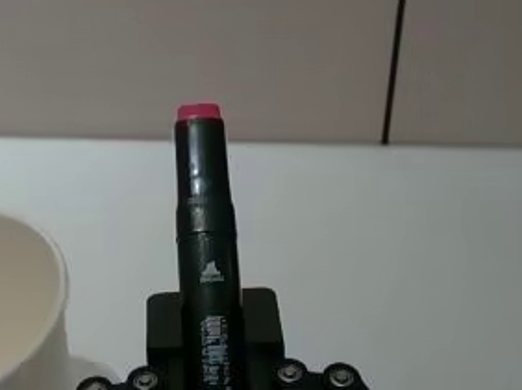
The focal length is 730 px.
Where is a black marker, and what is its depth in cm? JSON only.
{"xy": [208, 257], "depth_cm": 16.5}
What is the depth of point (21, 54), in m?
0.51
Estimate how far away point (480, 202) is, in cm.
42.5
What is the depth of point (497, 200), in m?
0.43
